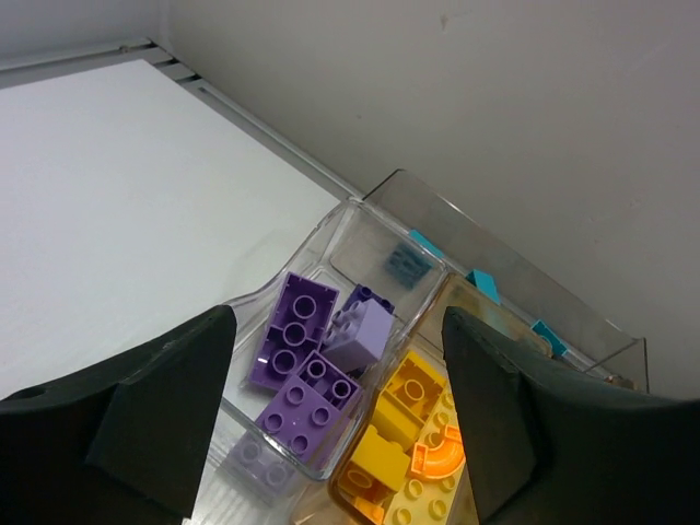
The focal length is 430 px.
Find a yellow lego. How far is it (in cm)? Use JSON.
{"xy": [373, 475], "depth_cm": 19.5}
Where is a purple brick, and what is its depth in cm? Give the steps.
Pixel: (304, 305)
Opposite edges: (273, 388), (313, 282)
Apparent size = √((313 - 273)² + (388 - 282)²) = 113 px
Real size ≈ 6.2 cm
Depth = focal length · real size / apparent size = 430 · 6.2 / 113 = 23.6 cm
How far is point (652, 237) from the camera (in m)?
0.369
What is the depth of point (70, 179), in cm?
27.0
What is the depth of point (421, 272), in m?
0.280
